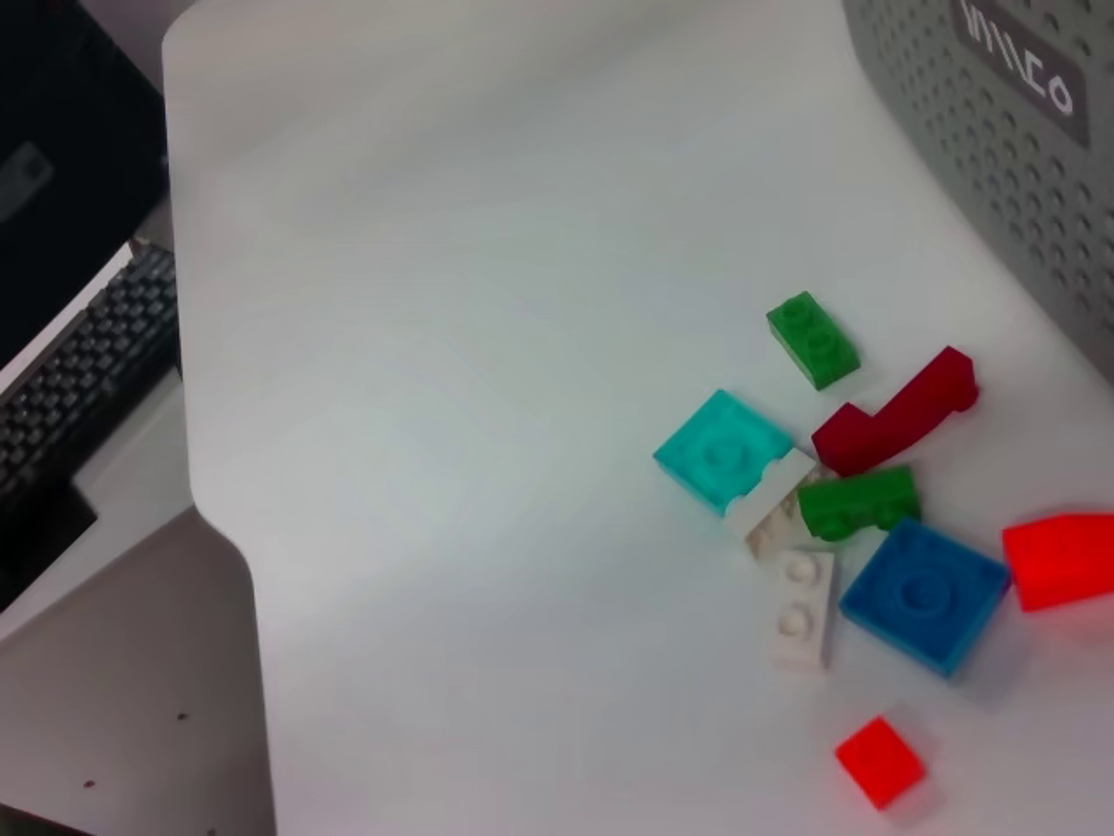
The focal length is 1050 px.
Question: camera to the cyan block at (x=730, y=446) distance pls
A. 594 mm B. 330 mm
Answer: B

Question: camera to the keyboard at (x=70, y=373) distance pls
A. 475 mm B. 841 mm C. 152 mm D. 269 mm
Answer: B

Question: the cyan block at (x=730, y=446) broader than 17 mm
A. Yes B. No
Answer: A

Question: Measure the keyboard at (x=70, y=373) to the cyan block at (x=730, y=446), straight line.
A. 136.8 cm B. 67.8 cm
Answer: B

